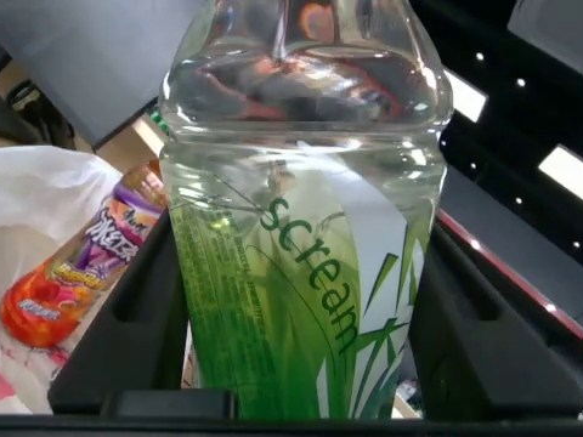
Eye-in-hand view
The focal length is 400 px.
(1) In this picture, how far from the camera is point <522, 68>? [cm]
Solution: approx. 315.4 cm
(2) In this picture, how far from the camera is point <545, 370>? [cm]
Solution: approx. 7.2 cm
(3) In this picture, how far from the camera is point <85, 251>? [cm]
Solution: approx. 31.1 cm
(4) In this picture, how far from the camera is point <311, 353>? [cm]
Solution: approx. 8.7 cm
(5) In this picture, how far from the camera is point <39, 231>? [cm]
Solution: approx. 38.8 cm
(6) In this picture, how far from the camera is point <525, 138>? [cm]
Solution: approx. 360.4 cm
